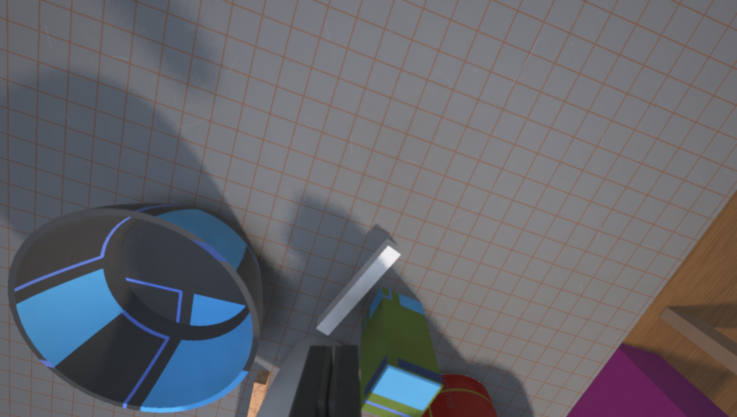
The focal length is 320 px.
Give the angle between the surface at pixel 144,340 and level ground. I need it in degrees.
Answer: Roughly 71°.
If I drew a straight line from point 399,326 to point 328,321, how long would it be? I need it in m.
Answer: Roughly 0.055 m.
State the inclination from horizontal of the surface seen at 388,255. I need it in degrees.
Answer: Roughly 0°.
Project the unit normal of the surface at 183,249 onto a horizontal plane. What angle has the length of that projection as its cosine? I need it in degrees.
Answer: Roughly 90°.
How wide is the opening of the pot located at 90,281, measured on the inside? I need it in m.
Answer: Roughly 0.117 m.
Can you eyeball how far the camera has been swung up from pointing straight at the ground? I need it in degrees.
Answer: Roughly 19°.
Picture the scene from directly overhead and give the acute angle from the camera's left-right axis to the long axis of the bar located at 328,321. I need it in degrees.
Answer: Roughly 52°.
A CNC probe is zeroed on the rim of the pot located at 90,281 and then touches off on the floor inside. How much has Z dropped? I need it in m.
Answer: Roughly 0.051 m.
